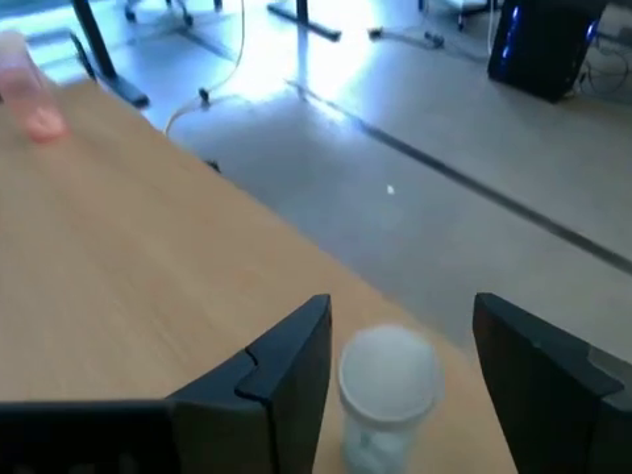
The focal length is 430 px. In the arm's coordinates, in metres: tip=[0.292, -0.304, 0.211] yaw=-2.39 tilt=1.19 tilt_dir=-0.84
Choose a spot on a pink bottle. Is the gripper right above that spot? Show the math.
Pink bottle: at (20, 90)
Spot straight below the gripper: (408, 328)
Gap right in the picture ≈ -0.219 m
Gap up in the picture ≈ 0.176 m
Picture right, in the arm's axes = (cos(yaw), sin(yaw)) = (cos(-2.39), sin(-2.39)) = (-0.731, -0.683)
Picture up, in the arm's axes = (-sin(yaw), cos(yaw)) = (0.683, -0.731)
Move = gap right × picture right + gap up × picture up = -0.219 × (-0.731, -0.683) + 0.176 × (0.683, -0.731) = (0.280, 0.021) m
Goal = tip + move = (0.292, -0.304) + (0.280, 0.021) = (0.572, -0.283) m
Length of the move = √(0.280² + 0.021²) = 0.281 m
Lined up (within 0.02 m)? 0.281 ≥ 0.02, so no
